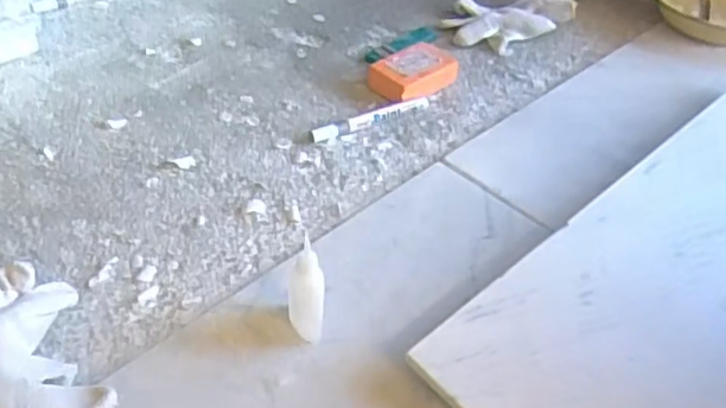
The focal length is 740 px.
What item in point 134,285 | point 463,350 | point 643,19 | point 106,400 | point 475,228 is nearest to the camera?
point 106,400

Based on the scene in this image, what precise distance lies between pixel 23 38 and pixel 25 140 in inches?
5.72

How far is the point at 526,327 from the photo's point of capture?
0.568 meters

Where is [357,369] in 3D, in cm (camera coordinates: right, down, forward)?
(-0.4, 12.5, 55.8)

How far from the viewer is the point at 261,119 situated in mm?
786

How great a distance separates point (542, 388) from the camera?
1.780ft

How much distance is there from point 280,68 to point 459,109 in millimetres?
213

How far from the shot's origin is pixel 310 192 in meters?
0.710

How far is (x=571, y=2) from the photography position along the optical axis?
93.1 centimetres

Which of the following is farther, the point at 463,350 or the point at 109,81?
the point at 109,81

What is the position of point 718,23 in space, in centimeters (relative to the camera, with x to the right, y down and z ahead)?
(45.0, -22.9, 93.8)

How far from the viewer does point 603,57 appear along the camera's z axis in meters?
0.904

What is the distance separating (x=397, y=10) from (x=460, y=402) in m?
0.602

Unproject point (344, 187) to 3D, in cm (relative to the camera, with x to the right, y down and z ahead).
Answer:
(-1.8, -1.6, 71.8)

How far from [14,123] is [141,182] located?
0.527ft

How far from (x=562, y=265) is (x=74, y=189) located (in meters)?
0.447

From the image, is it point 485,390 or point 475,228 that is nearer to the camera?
point 485,390

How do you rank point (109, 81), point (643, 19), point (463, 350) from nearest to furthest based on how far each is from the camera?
point (463, 350) → point (109, 81) → point (643, 19)

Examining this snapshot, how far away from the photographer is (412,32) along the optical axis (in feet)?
3.049

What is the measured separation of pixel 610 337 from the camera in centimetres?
58.1

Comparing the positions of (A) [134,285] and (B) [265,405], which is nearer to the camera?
(B) [265,405]

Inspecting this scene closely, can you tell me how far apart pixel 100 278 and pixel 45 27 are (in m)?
0.404

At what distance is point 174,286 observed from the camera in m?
0.616
